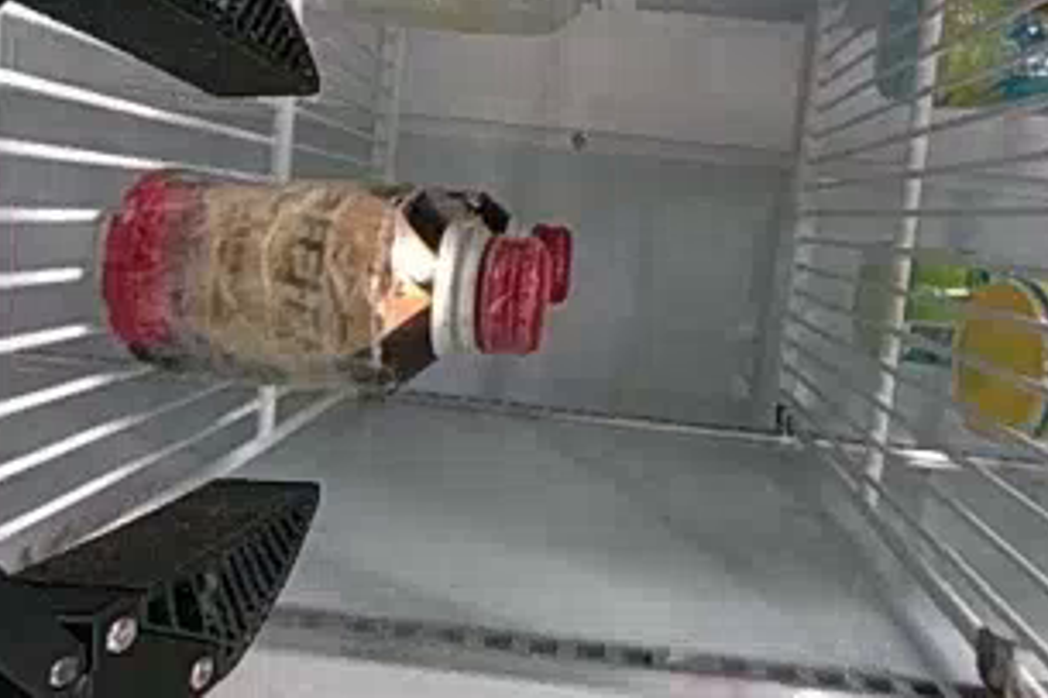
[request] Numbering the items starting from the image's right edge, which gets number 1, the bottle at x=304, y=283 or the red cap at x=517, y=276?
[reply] the red cap
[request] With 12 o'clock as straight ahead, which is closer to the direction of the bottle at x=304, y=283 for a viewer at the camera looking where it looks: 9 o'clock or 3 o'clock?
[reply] 9 o'clock
